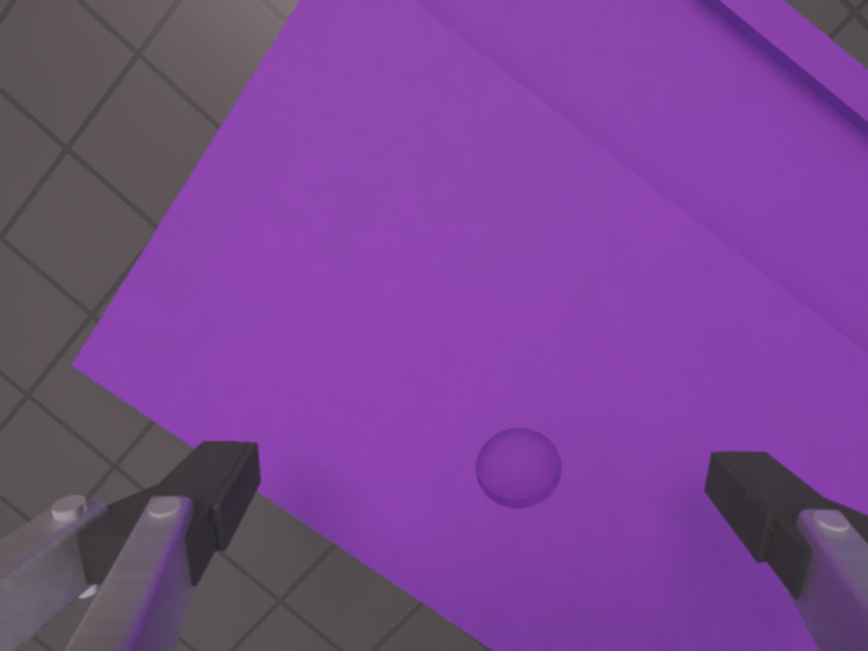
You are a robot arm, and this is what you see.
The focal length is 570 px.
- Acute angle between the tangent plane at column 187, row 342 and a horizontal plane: 0°
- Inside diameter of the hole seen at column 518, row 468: 2 centimeters
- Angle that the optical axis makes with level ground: 80°
